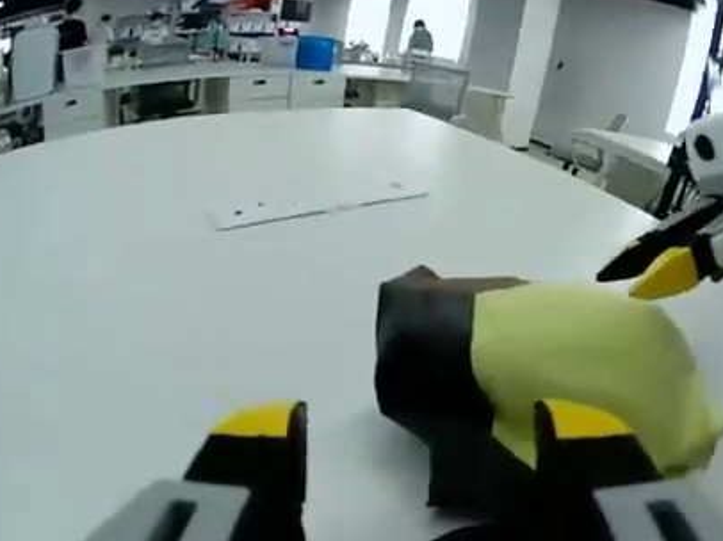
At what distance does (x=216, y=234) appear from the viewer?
0.370m

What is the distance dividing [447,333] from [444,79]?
2.732 meters

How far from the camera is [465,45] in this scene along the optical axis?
172.32 inches

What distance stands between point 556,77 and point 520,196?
4867 mm

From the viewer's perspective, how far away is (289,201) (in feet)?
1.470

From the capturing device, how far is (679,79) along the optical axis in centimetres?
276.7

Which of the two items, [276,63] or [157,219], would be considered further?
[276,63]

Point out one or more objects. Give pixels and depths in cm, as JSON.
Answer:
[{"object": "white table", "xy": [98, 292], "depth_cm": 26.9}, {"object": "garment", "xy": [579, 363], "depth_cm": 13.5}, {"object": "pale flat strip", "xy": [316, 205], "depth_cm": 44.4}]

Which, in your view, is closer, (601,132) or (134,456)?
(134,456)

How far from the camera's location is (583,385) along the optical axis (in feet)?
0.435

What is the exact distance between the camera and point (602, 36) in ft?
10.952

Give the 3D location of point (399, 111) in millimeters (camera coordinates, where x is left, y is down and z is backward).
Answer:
(-111, -499, -1103)

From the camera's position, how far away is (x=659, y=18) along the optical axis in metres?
2.648

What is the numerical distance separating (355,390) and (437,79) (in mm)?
2719

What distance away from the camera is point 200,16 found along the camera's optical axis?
14.412ft

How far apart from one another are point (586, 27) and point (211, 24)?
536.0 cm

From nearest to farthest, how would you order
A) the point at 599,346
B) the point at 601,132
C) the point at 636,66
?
the point at 599,346
the point at 601,132
the point at 636,66

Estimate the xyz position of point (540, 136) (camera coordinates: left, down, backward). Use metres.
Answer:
(-2.442, -1.864, -4.544)
